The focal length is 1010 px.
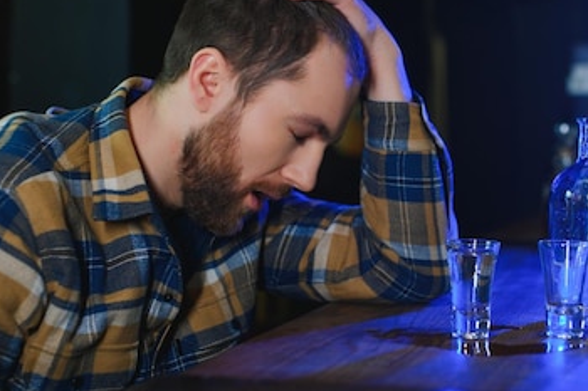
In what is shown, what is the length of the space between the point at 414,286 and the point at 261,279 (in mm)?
287

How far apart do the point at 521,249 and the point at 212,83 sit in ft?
4.37

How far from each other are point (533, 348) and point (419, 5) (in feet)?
11.4

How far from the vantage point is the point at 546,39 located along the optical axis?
466cm

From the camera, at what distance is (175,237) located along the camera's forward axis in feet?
5.32

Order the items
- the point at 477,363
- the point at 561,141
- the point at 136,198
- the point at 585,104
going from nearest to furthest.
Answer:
the point at 477,363, the point at 136,198, the point at 561,141, the point at 585,104

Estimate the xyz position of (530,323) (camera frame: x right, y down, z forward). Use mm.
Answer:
(331, 179, 1404)

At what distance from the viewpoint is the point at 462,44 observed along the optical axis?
4660 mm

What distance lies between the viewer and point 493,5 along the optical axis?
15.5ft

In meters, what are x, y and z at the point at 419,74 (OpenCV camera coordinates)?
(0.56, -0.54, 4.47)

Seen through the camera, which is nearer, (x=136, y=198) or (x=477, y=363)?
(x=477, y=363)

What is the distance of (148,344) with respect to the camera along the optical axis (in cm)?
147

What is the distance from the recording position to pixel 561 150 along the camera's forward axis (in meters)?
3.44

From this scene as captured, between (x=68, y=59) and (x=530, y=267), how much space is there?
1.43 m

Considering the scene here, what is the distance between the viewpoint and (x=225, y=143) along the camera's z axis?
152 centimetres

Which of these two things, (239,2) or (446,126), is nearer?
(239,2)

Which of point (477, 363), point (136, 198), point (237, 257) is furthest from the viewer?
point (237, 257)

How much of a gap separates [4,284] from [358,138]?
350cm

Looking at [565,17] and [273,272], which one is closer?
[273,272]

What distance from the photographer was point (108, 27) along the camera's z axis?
280 centimetres

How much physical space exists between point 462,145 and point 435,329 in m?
3.26

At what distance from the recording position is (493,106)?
477 cm

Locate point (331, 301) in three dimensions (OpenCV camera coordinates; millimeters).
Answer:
(64, 179, 1716)
